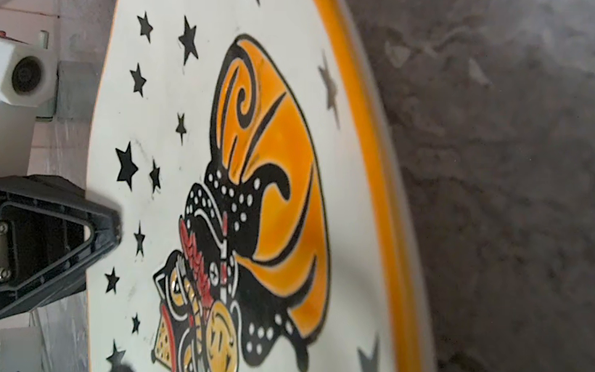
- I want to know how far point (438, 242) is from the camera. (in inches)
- approximately 3.7 in
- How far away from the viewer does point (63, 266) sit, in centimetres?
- approximately 23.7 cm
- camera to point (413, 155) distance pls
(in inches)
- approximately 3.9 in
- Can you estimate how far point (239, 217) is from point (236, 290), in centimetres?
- approximately 1.9 cm
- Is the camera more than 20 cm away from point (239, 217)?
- no
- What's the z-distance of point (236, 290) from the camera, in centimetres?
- approximately 13.9 cm
